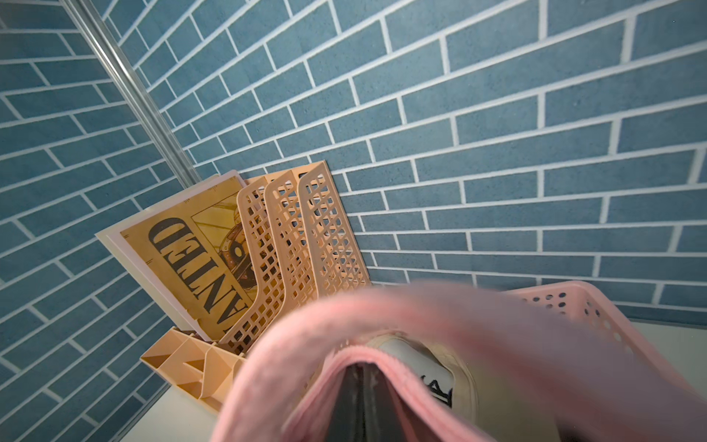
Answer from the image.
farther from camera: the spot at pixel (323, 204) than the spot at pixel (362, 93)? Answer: Yes.
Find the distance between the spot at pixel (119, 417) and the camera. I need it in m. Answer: It's 0.507 m away.
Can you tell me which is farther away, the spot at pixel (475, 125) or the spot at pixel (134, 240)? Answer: The spot at pixel (134, 240), I'd say.
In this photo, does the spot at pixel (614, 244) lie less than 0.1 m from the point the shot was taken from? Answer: No.
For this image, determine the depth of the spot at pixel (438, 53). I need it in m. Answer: It's 0.292 m away.
